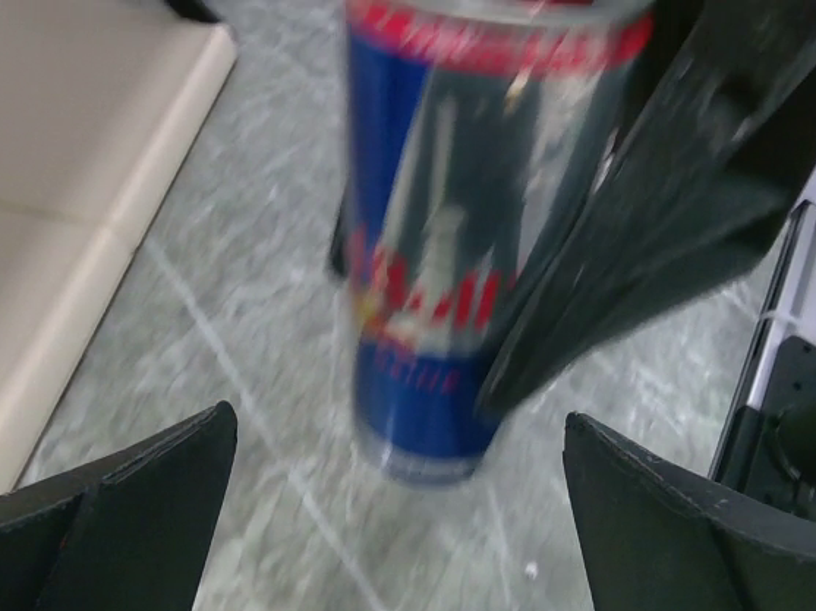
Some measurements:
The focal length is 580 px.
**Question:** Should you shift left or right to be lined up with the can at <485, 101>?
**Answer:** right

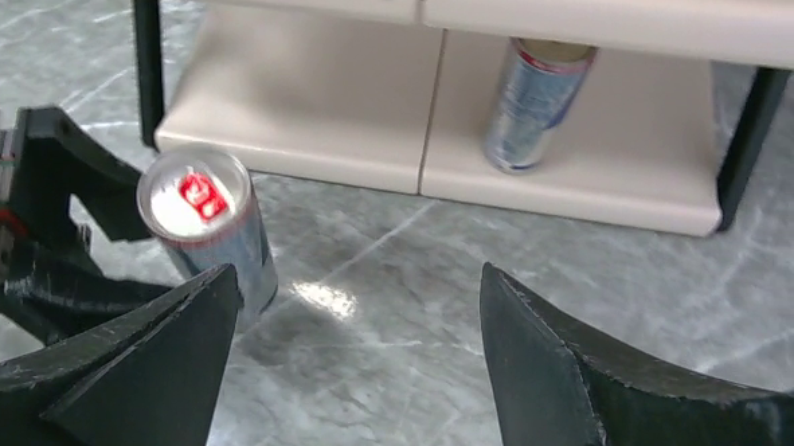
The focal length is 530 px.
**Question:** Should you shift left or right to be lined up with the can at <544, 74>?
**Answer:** right

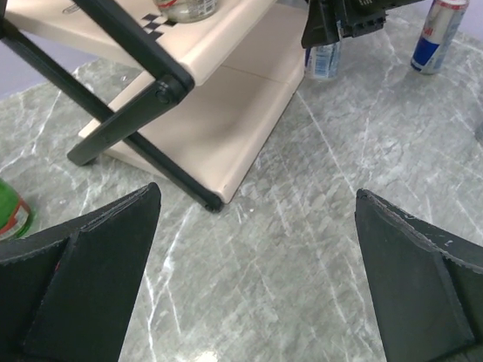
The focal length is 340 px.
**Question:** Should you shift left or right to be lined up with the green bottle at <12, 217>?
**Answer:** left

